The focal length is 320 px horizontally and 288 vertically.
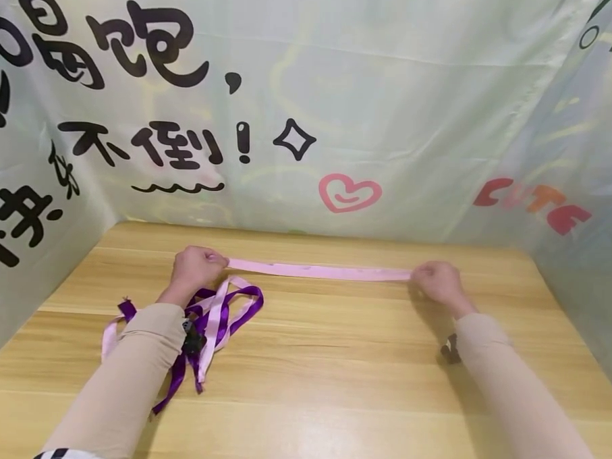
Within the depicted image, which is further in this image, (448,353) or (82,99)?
(82,99)

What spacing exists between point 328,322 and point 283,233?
28.9cm

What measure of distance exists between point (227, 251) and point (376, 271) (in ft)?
1.131

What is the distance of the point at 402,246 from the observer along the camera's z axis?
0.767 metres

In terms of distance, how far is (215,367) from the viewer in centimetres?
51.6

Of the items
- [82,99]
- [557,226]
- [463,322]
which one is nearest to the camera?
[463,322]

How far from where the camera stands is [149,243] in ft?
2.449

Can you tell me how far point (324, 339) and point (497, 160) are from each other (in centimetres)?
47.4

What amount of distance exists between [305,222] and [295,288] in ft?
0.571

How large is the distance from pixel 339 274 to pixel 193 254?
0.948ft

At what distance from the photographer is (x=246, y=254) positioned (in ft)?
2.462

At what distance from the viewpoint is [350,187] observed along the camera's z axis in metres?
0.604

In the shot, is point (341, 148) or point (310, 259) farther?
point (310, 259)

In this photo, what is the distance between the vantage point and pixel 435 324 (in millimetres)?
577

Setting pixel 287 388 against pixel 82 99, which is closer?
pixel 287 388

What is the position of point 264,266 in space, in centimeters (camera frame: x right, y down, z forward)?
(-8.7, 8.7, 67.3)

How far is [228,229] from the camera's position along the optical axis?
2.578 ft

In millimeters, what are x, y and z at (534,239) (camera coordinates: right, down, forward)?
(529, 26, 687)

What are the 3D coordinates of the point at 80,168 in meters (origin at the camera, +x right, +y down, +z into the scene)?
(-0.420, -0.126, 0.637)

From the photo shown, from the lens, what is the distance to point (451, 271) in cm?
54.5

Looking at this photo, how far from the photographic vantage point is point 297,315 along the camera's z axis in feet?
1.937

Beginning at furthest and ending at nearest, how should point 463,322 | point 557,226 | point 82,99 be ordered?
point 557,226
point 82,99
point 463,322

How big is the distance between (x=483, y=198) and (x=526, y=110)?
20.6 cm
